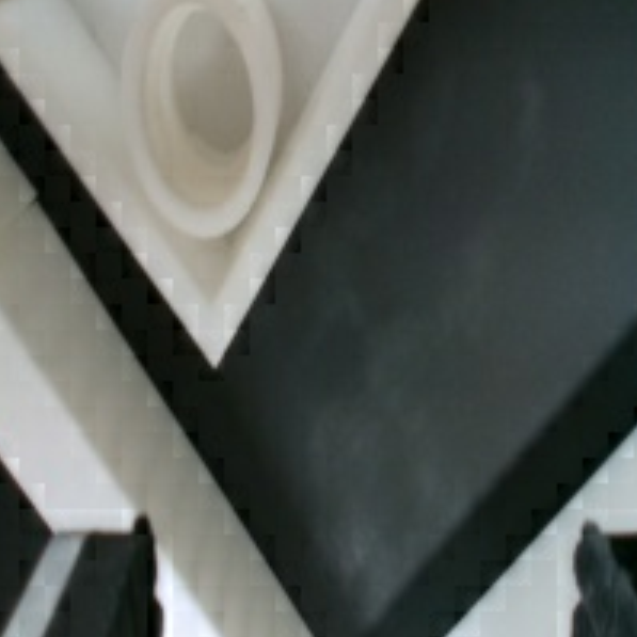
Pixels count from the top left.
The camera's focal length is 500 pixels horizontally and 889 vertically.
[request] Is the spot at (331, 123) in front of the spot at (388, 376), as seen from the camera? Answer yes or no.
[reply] yes
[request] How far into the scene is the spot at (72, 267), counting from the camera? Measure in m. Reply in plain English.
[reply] The spot at (72, 267) lies at roughly 0.147 m from the camera.
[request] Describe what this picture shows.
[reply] A blurry close-up shows a large dark surface with pale edges around it, a white angular piece with an off-white ring at the upper left, and dark gripper fingers at the bottom corners.
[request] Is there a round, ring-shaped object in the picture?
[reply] Yes, there is.
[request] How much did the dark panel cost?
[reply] I can't tell from the photo.
